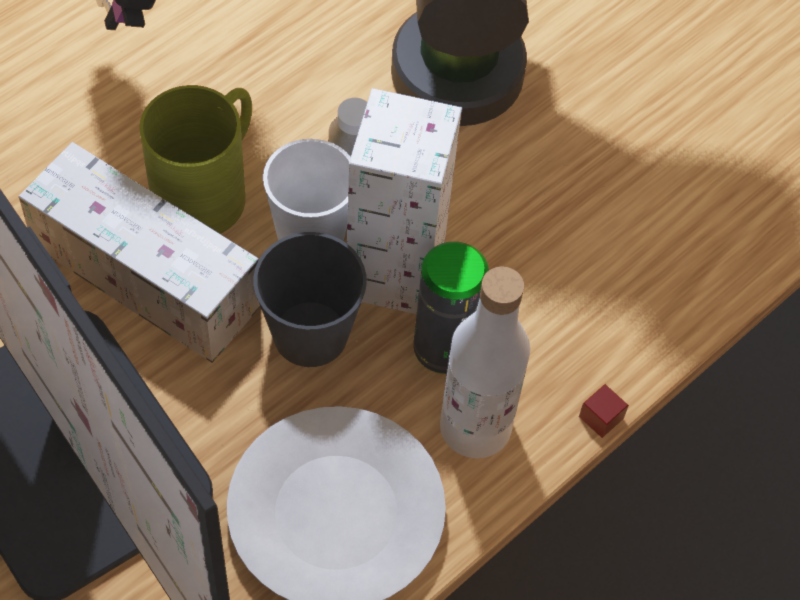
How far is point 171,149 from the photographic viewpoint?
4.771ft

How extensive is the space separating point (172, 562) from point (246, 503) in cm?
23.5

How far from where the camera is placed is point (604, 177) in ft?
4.917

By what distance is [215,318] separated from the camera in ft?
4.382

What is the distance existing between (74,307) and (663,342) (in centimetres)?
63.7

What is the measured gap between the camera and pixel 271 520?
1312 mm

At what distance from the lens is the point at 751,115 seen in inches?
60.68

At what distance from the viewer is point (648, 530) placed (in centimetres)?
213.7

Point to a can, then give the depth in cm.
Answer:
(446,299), 128.0 cm

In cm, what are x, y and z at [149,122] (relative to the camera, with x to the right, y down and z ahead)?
(-21.2, -15.0, 139.1)

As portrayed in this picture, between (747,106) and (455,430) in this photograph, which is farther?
(747,106)

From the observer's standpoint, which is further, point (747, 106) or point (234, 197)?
point (747, 106)

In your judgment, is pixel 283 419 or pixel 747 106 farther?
pixel 747 106

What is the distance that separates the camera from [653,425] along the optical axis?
7.261ft

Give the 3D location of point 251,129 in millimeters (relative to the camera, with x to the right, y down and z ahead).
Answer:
(-136, -156, 1508)

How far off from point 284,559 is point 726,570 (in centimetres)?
97.7

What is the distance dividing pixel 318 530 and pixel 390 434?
99mm

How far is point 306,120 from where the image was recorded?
1.516 metres
